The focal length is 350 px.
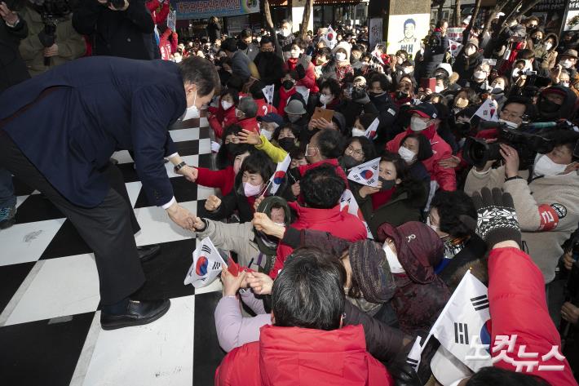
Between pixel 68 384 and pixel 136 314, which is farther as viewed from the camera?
pixel 136 314

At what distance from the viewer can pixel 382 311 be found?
4.10 ft

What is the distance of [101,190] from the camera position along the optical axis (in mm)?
1501

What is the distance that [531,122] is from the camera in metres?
2.11

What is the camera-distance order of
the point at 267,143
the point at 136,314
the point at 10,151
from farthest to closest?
the point at 267,143
the point at 136,314
the point at 10,151

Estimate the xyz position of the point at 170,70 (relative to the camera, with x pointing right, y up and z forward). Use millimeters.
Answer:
(-497, 513, 1487)

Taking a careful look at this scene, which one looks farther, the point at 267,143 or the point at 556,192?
the point at 267,143

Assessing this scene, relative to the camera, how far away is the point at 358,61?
5.77 metres

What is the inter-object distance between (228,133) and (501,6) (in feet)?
35.0

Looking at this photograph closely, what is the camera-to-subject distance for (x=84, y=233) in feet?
5.06

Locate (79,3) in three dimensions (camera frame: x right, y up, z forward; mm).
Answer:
(-1569, 1414, 2652)

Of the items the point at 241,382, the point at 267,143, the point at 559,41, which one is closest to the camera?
the point at 241,382

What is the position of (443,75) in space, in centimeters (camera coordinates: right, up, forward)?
(194, 148, 447)

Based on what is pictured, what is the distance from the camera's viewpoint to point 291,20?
44.5 feet

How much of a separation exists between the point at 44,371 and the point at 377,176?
1880 millimetres

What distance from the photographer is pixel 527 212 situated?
1.47 metres

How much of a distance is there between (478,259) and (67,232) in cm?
252

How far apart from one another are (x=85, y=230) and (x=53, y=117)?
483 millimetres

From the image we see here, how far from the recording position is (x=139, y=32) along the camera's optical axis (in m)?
2.94

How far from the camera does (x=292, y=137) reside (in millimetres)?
2867

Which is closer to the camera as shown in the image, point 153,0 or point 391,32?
point 153,0

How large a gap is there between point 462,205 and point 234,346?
1094 mm

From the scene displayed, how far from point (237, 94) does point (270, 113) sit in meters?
0.42
